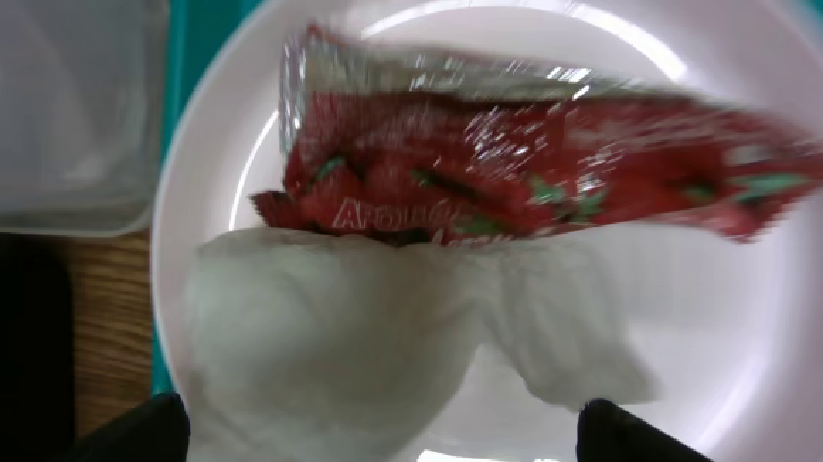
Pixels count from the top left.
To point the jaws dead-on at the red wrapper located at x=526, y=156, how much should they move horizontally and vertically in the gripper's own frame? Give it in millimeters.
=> right 33 millimetres / up 46 millimetres
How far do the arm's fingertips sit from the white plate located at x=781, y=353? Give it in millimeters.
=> roughly 111 millimetres
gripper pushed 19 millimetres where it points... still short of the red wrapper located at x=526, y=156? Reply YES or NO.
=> YES
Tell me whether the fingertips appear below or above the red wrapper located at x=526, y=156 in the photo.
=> below
